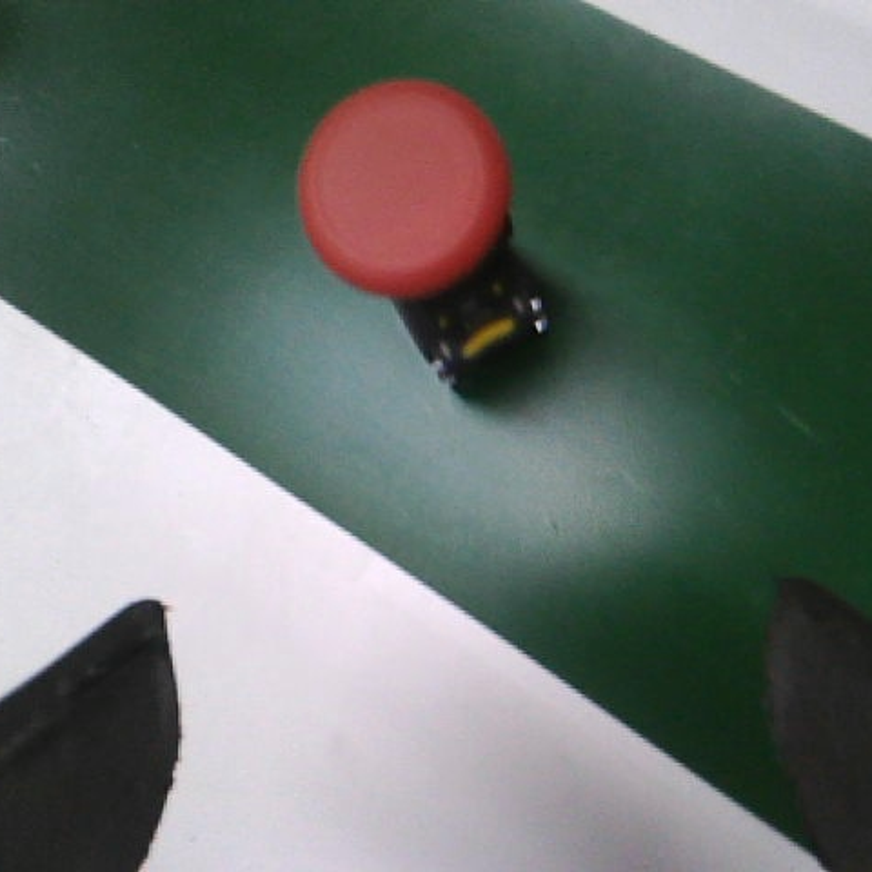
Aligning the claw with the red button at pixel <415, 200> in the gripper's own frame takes 11 mm to the left and 52 mm up.
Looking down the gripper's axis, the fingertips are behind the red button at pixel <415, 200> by 53 mm.
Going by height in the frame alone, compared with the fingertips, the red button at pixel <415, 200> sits higher.
